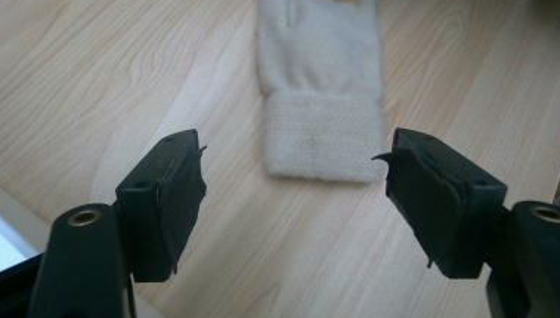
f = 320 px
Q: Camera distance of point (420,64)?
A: 24.6 centimetres
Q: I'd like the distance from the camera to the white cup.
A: can't see any white cup
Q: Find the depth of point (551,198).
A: 22.0 centimetres
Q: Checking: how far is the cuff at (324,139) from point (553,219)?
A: 13.0 centimetres
